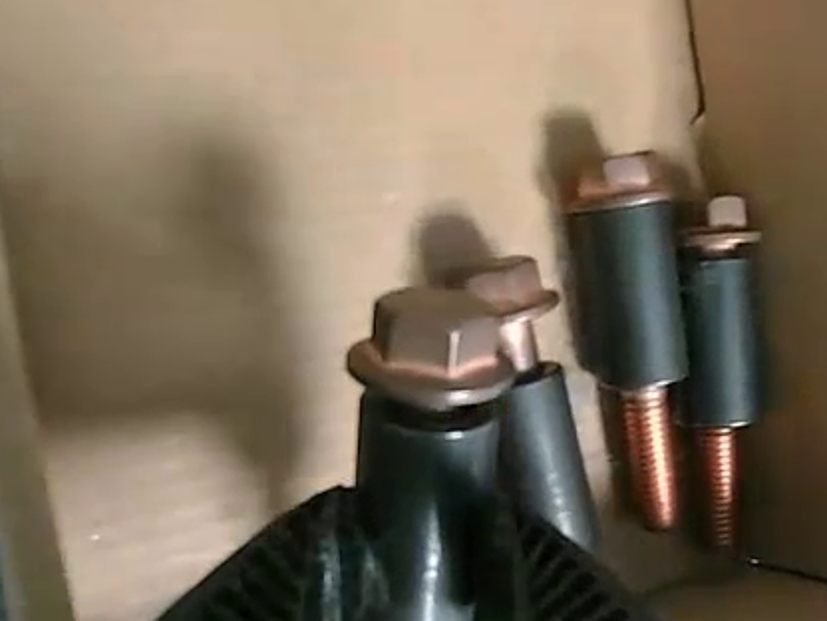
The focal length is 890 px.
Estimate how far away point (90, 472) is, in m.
0.14
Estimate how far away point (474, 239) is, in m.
0.17
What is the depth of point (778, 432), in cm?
19.1
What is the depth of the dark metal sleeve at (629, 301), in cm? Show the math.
Physical size ≈ 3.5 cm
Opposite edges: (619, 207), (639, 387)
Size in pixels = √((639 − 619)² + (387 − 207)²) = 181 px
Depth = focal length × physical size ÷ size in pixels = 890 × 3.5 ÷ 181 = 17.2 cm
